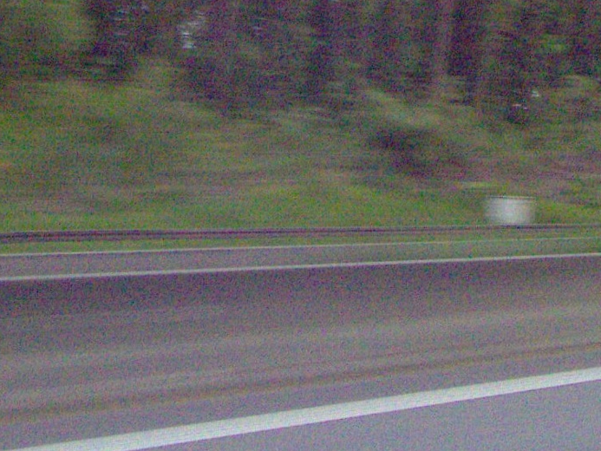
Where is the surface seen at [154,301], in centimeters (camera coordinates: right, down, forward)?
(-98, 49, 576)

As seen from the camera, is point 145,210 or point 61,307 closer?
point 61,307

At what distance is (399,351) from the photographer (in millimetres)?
6733

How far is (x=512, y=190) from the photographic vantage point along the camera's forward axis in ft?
131

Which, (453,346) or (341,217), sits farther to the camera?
(341,217)

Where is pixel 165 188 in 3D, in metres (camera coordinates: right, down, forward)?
(-5.09, -1.35, 31.99)

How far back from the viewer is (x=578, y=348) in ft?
25.1

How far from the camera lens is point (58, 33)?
168 ft

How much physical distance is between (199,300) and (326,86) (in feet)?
214

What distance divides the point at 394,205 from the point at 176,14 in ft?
115

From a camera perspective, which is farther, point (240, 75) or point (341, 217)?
point (240, 75)

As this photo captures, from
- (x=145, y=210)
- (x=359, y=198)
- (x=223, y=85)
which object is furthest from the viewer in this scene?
(x=223, y=85)

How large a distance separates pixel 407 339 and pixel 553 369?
51.1 inches

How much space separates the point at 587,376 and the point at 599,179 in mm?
42071

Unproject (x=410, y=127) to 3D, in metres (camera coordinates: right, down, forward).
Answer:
(4.97, -4.29, 38.61)

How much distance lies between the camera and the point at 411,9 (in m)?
77.2

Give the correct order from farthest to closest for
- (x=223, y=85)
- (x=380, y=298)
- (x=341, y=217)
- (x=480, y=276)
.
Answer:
1. (x=223, y=85)
2. (x=341, y=217)
3. (x=480, y=276)
4. (x=380, y=298)

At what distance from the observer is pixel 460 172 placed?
136ft

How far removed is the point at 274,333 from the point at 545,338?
105 inches

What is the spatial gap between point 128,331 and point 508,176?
39037mm

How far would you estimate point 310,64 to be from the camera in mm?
69402

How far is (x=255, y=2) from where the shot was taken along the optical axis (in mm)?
78058

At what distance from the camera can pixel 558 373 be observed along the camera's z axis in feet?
22.5
